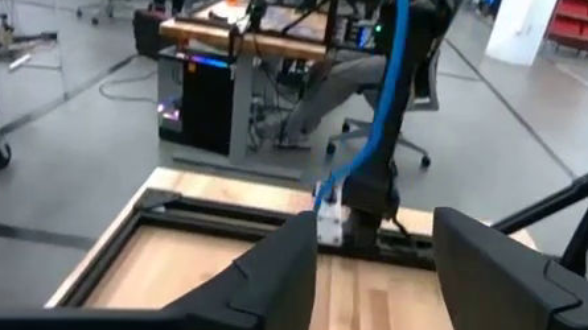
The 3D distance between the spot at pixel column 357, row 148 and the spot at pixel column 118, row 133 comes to 143.7 centimeters.
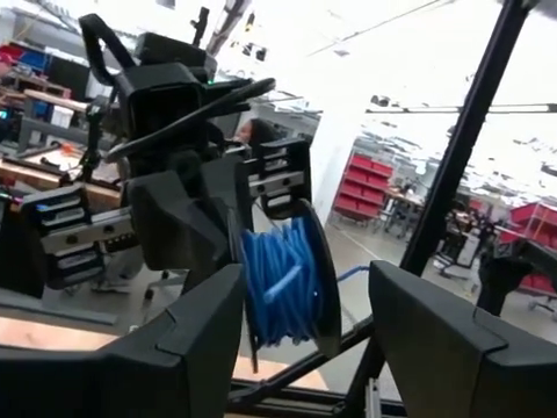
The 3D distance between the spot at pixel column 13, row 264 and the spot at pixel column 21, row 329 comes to 163.9 centimeters.
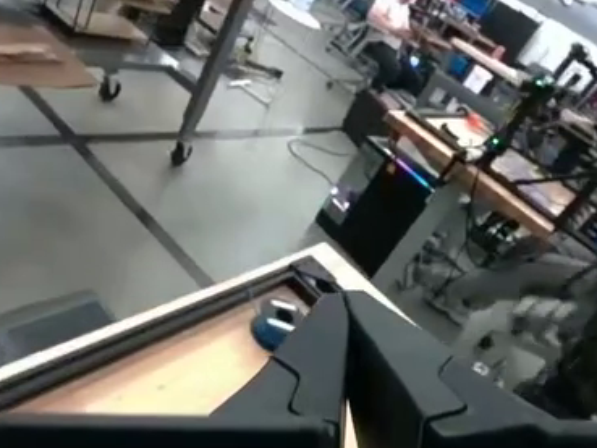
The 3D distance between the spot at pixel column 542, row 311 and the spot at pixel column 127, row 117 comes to 237.5 centimeters.
